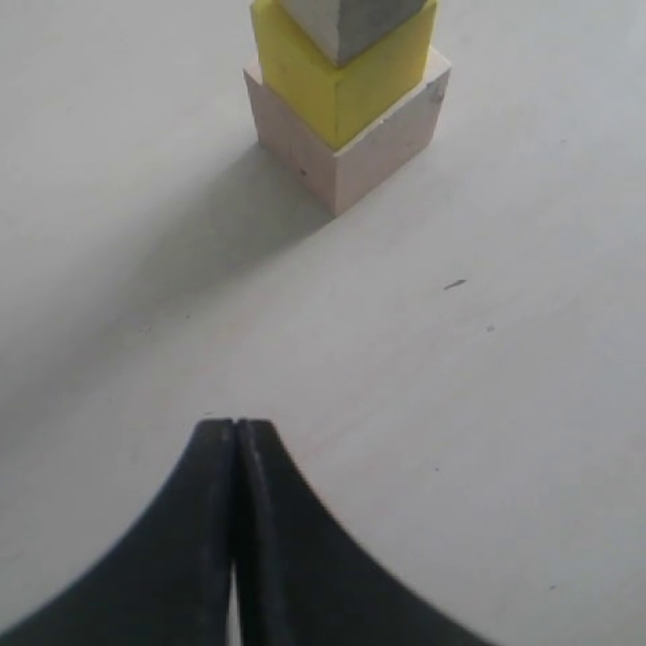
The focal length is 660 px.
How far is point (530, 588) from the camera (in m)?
0.34
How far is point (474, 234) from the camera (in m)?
0.40
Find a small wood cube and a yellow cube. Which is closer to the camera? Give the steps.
Small wood cube: pixel (342, 175), depth ≈ 36.9 cm
Yellow cube: pixel (337, 100), depth ≈ 30.2 cm
Compare the depths: 30.2 < 36.9
Closer: yellow cube
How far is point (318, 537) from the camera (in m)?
0.08
